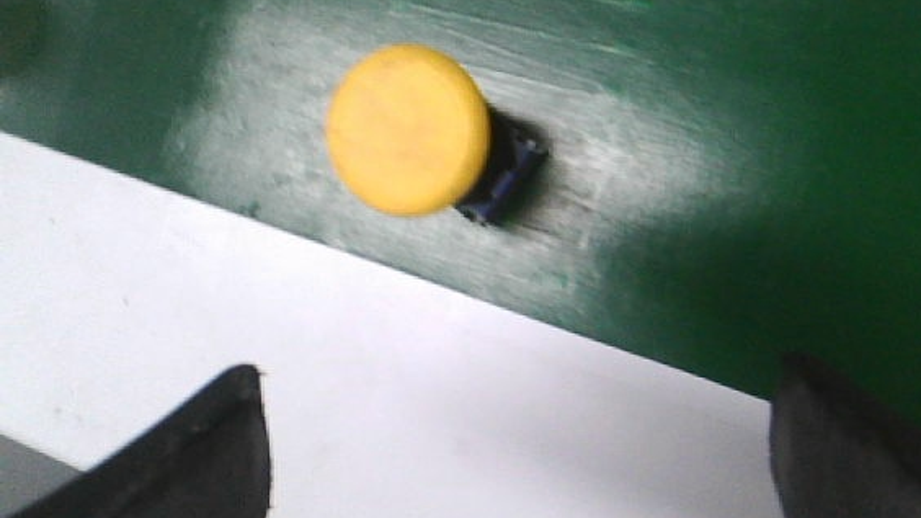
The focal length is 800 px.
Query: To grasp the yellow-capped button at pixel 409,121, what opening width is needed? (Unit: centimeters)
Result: 3.9 cm
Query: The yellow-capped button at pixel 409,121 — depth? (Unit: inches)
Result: 7.1 in
